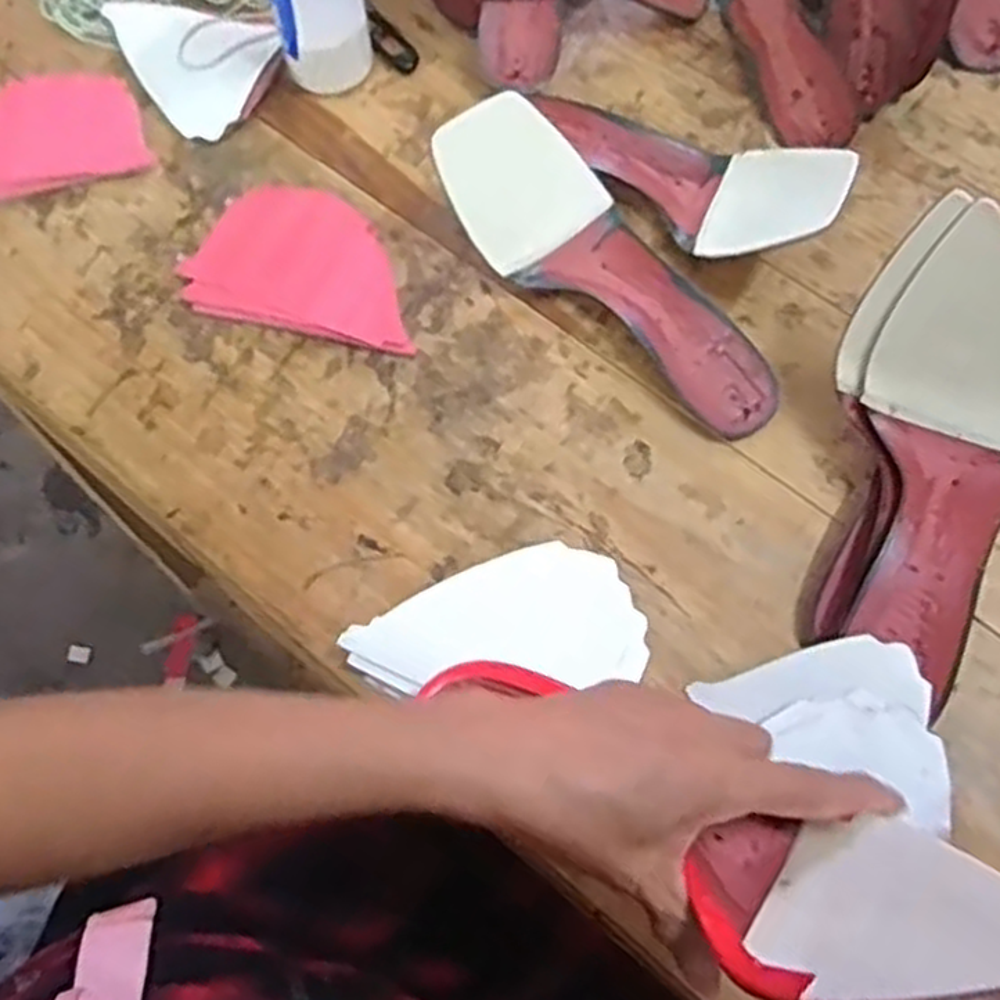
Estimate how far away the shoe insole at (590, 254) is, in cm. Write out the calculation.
Edge pixels: (451, 119), (743, 438)
Actual size ≈ 25.3 cm
Size in the image = √((743 - 451)² + (438 - 119)²) = 432 px
Focal length ≈ 960 px
Depth = focal length × actual size / size in the image = 960 × 25.3 / 432 = 56.2 cm
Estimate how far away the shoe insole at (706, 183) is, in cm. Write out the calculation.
Edge pixels: (530, 100), (858, 161)
Actual size ≈ 20.6 cm
Size in the image = √((858 - 530)² + (161 - 100)²) = 334 px
Depth = focal length × actual size / size in the image = 960 × 20.6 / 334 = 59.2 cm
